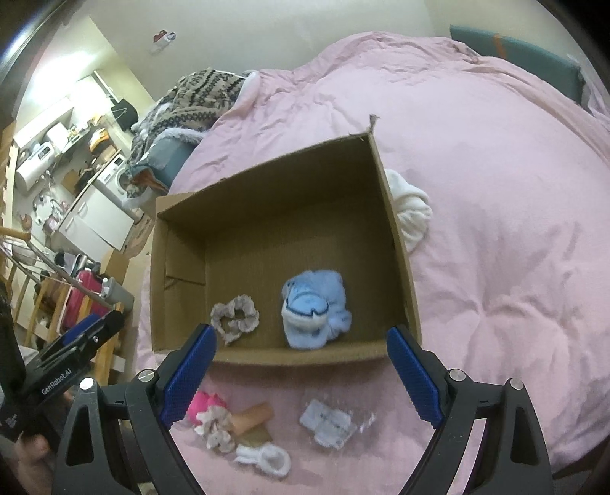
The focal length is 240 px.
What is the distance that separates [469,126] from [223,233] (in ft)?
1.75

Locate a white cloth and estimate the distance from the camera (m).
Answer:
(409,208), 0.259 m

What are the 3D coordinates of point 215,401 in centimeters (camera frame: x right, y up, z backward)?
(-10.6, -16.7, -23.6)

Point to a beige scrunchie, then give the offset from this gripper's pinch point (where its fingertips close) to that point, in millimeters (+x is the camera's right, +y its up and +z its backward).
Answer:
[234, 318], offset (-93, -36, -168)

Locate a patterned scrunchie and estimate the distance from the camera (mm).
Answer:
(215, 428), 210 mm

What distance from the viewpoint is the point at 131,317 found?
1.34 metres

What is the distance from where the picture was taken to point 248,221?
1.071 ft

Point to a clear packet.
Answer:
(327, 421)

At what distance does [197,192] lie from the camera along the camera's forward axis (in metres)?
0.24

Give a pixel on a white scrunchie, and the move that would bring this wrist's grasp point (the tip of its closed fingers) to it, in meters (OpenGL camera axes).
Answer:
[265,459], offset (-0.037, -0.147, -0.032)

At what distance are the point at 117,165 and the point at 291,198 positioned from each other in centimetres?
310.2

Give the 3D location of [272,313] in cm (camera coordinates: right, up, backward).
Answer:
(-3.9, -6.2, -28.7)

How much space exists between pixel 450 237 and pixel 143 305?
0.57m

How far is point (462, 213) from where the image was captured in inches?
10.06

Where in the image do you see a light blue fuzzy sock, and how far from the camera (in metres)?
[314, 314], 0.198 metres

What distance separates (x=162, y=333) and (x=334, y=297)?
21.3 centimetres

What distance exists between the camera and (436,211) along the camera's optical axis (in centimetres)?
27.4

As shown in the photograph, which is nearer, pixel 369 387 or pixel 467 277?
pixel 369 387

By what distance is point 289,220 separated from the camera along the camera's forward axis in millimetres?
307

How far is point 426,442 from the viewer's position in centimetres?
13.7

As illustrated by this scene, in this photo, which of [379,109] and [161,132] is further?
[161,132]

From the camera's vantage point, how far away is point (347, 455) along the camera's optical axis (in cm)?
16.4

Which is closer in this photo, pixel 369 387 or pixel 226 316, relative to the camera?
pixel 369 387
